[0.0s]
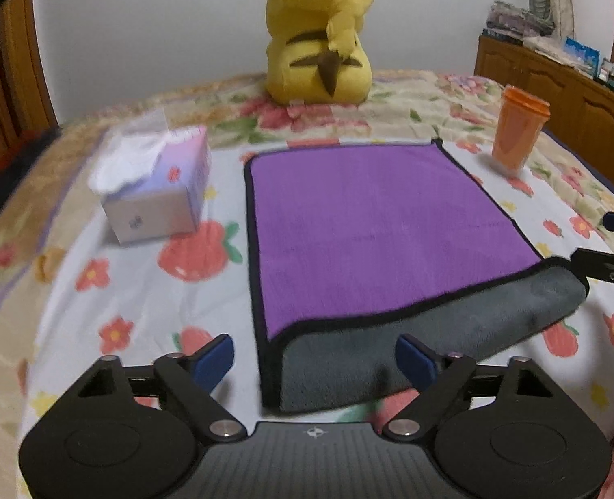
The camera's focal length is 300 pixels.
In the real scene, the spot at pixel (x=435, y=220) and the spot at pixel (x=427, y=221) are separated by 1.1 centimetres, point to point.
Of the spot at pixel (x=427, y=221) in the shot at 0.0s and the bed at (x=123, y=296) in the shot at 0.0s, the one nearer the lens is the bed at (x=123, y=296) in the shot at 0.0s.
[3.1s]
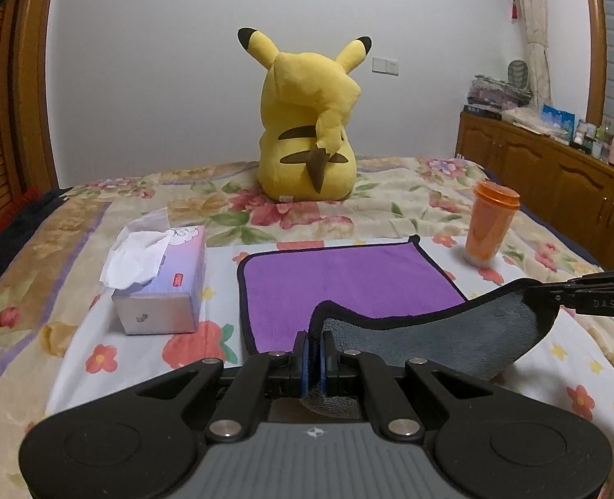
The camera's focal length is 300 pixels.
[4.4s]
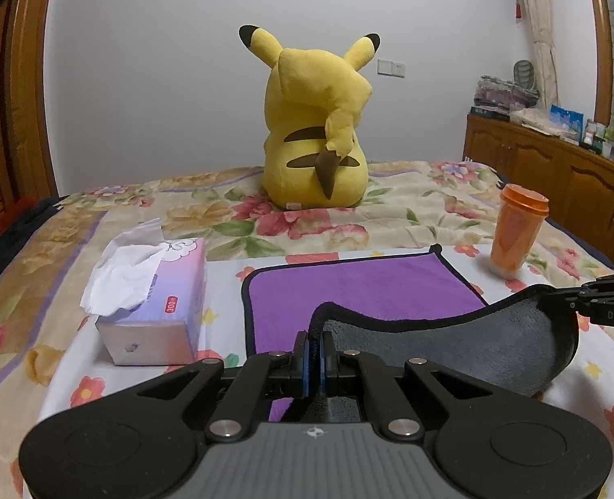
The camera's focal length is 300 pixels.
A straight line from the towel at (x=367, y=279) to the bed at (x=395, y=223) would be 25.2 centimetres long.
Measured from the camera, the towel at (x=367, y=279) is 38.1 centimetres away.
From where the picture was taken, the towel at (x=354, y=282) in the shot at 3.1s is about 39.7 centimetres away.
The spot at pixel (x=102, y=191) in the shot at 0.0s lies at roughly 22.5 centimetres from the camera.
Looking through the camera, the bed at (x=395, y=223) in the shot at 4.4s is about 59.2 centimetres away.
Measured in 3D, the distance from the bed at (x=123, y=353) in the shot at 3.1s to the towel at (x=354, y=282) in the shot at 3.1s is 30.0 centimetres.
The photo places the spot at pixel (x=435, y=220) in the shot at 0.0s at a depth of 29.2 centimetres.
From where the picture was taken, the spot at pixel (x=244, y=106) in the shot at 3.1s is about 145.9 centimetres away.
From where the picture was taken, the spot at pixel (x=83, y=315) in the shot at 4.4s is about 31.2 centimetres away.
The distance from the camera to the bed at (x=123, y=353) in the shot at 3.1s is 26.7 centimetres.
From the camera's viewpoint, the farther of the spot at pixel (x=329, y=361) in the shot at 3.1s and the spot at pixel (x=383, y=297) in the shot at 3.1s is the spot at pixel (x=383, y=297) in the shot at 3.1s.
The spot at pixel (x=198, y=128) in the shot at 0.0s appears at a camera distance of 33.8 centimetres.
